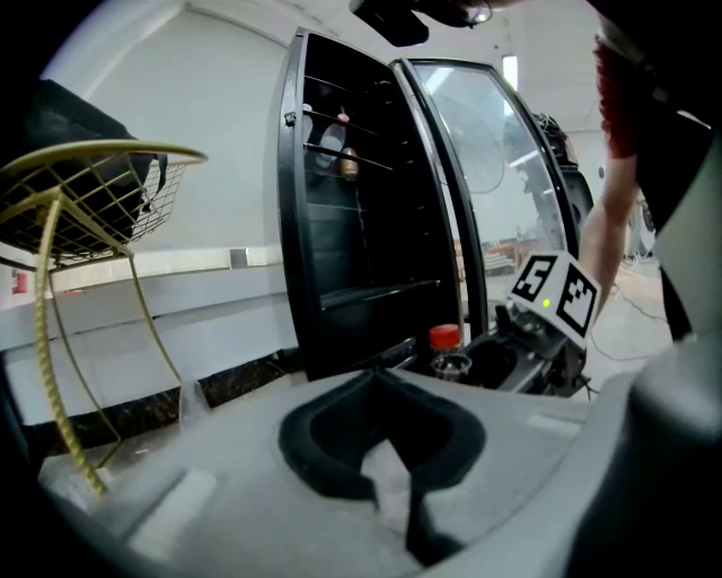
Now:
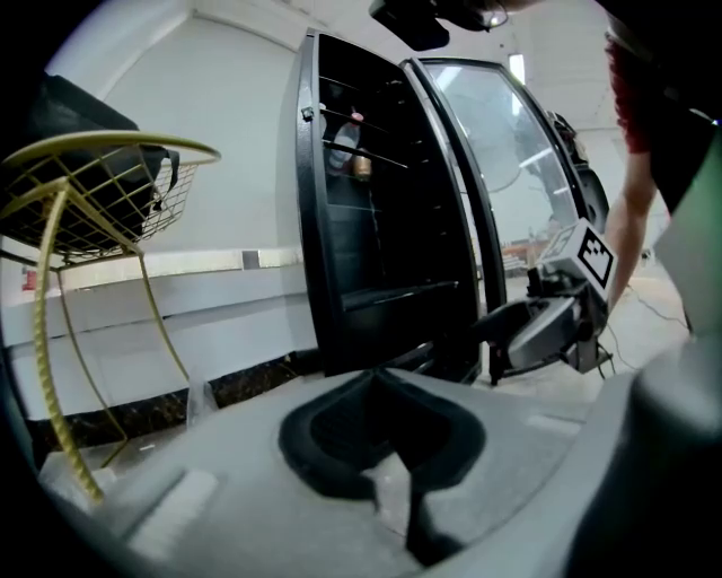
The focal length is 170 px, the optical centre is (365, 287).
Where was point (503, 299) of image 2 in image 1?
[483, 298]
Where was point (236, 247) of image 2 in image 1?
[224, 246]
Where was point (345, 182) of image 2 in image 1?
[332, 181]
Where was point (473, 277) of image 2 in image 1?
[454, 276]
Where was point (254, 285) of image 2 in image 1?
[241, 283]
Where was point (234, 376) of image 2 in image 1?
[223, 374]
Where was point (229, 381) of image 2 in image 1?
[218, 379]
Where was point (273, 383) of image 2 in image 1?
[262, 381]
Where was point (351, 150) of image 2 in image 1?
[334, 153]
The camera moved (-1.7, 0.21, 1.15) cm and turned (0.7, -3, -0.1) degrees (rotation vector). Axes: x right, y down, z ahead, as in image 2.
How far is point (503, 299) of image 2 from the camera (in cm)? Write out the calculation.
In image 1: (483, 298)
Lens distortion: too large to triangulate
Estimated depth ≈ 30.1 cm
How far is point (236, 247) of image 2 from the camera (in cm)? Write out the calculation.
In image 1: (224, 246)
Lens distortion: too large to triangulate
Estimated depth ≈ 59.8 cm
